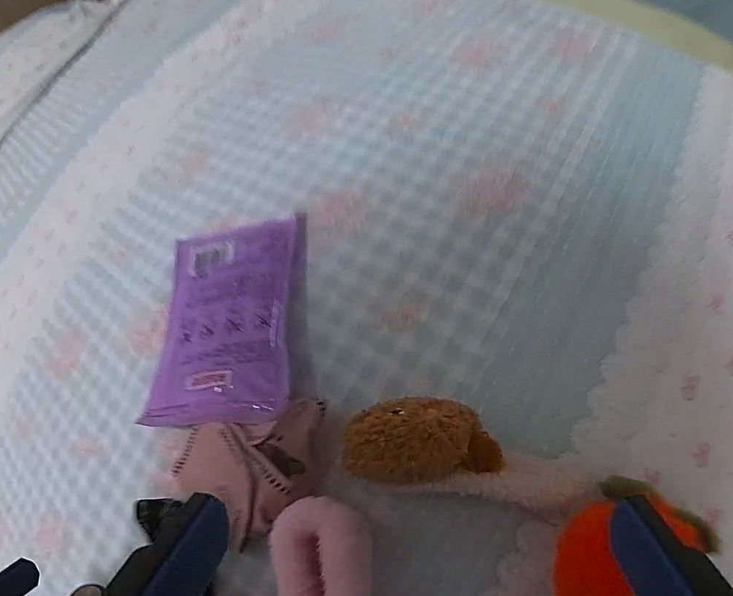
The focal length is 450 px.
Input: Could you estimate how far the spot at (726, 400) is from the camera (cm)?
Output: Approximately 20.1 centimetres.
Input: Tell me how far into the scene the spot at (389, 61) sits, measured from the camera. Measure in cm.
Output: Approximately 38.1 centimetres.
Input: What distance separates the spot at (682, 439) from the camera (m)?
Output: Approximately 0.201 metres.
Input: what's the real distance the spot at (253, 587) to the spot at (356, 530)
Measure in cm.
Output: Approximately 9.0 centimetres.
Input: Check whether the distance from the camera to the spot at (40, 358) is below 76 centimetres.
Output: Yes.
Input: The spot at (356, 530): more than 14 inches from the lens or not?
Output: No.
